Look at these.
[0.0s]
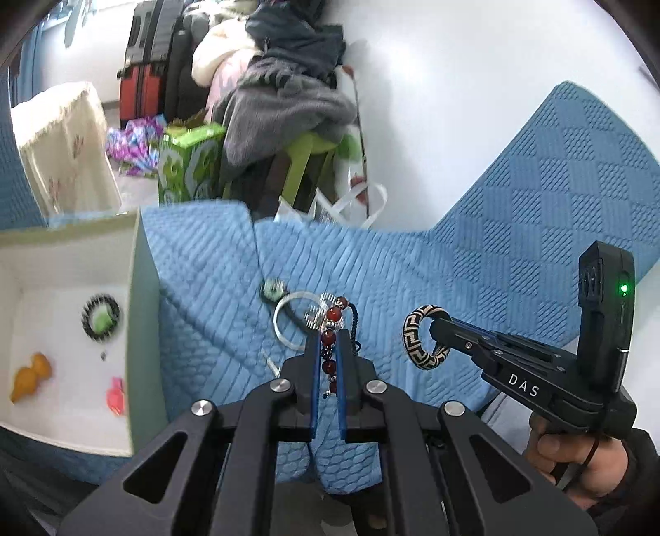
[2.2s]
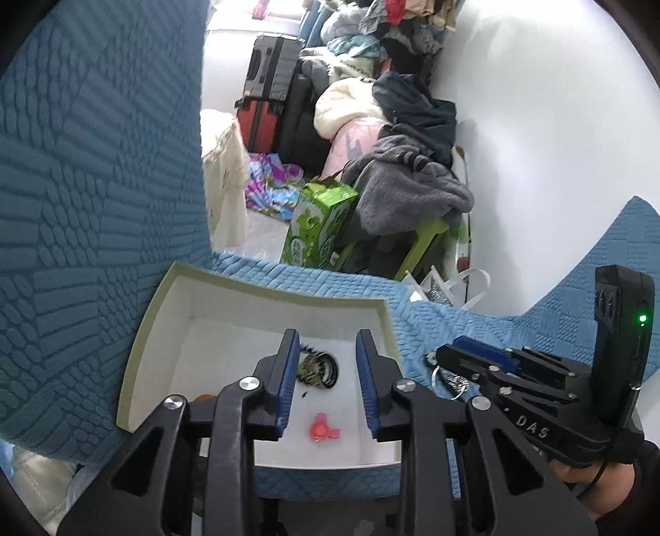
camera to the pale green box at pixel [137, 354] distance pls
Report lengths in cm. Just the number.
16.3
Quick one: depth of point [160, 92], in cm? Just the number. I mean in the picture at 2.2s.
13.8
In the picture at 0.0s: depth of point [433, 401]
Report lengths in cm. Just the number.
28.1
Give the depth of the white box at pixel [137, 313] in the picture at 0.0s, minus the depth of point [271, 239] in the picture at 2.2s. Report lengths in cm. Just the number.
-92.8
